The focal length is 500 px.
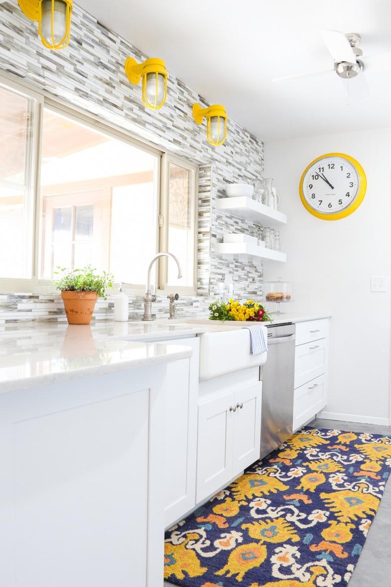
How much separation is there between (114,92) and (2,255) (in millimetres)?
1091

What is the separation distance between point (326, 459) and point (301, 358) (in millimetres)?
727

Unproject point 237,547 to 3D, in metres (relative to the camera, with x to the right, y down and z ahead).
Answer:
(0.17, 1.03, 2.02)

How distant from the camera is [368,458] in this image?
10.5 ft

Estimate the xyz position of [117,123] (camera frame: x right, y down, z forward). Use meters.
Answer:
(-0.45, -0.97, 2.83)

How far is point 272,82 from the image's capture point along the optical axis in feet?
9.55

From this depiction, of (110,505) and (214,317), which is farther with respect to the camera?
(214,317)

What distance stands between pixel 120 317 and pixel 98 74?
125 cm

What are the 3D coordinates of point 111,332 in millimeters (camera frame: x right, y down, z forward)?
(-333, 153, 1963)

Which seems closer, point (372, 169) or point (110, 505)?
point (110, 505)

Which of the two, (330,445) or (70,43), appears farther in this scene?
(330,445)

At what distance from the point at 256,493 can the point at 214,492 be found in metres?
0.25

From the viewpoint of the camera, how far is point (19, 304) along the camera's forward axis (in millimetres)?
2178

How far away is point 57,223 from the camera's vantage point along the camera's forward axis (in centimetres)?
262

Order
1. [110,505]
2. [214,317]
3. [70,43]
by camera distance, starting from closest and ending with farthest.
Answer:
[110,505]
[70,43]
[214,317]

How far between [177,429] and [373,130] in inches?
129

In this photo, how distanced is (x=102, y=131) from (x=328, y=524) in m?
2.33

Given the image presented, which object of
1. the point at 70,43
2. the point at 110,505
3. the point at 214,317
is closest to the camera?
the point at 110,505

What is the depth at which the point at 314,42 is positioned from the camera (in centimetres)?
276

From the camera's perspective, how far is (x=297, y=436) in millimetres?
3699

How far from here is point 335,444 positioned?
3504 mm

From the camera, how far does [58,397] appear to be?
3.56ft

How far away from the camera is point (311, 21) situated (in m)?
2.55
